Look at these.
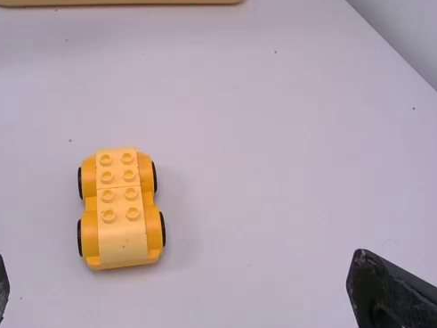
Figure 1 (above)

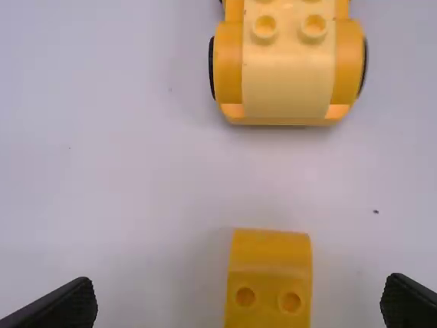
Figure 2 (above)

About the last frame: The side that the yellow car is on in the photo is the right.
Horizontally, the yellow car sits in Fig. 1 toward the left.
